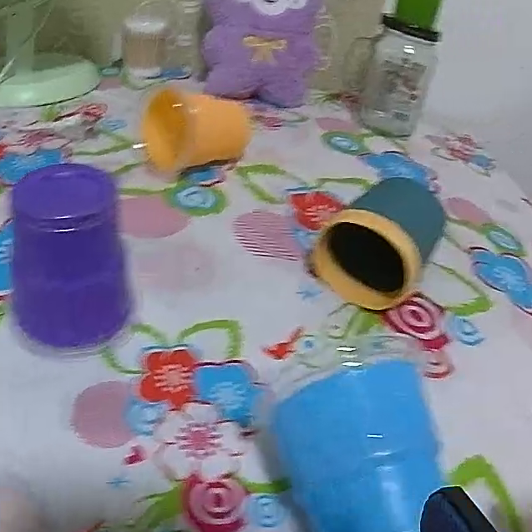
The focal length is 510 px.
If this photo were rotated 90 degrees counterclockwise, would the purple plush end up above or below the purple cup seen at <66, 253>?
above
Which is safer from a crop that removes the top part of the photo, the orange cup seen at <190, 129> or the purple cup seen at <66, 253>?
the purple cup
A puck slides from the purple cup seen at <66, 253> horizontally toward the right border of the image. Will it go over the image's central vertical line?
yes
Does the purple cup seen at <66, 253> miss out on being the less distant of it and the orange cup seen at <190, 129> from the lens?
no
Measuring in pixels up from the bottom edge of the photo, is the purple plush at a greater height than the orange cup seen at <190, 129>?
yes
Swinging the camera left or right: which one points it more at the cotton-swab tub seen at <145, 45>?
left
